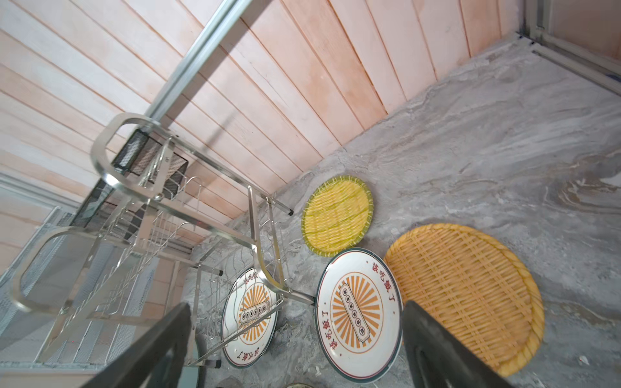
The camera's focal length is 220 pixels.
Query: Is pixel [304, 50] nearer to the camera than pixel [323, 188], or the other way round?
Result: pixel [304, 50]
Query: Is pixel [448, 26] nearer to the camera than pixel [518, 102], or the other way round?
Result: pixel [518, 102]
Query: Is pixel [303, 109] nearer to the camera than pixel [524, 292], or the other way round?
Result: pixel [524, 292]
